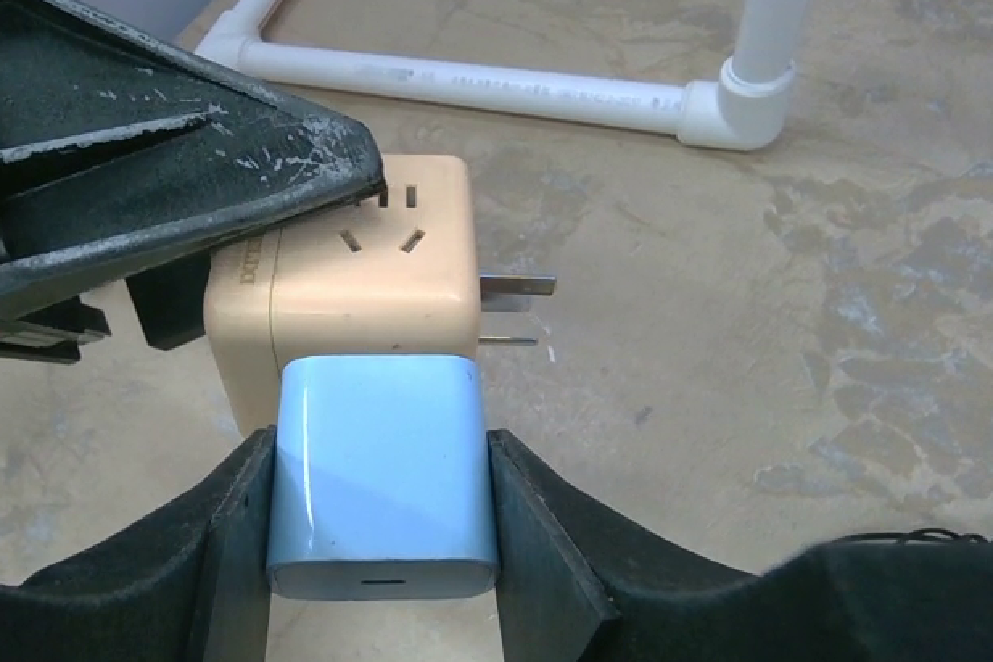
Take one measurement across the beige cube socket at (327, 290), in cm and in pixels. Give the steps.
Real size: about 5.9 cm
Endpoints: (206, 331), (473, 242)
Size in pixels = sqrt((473 - 206)^2 + (331 - 242)^2) = 281 px
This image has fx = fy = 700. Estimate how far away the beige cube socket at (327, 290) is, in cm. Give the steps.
Distance from the camera = focal length * real size / size in pixels = 700 * 5.9 / 281 = 14.7 cm
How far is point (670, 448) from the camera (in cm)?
31.1
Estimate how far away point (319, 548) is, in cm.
12.0
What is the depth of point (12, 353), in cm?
17.0
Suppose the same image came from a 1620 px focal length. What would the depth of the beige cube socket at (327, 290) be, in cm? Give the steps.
Distance from the camera = focal length * real size / size in pixels = 1620 * 5.9 / 281 = 34.0 cm
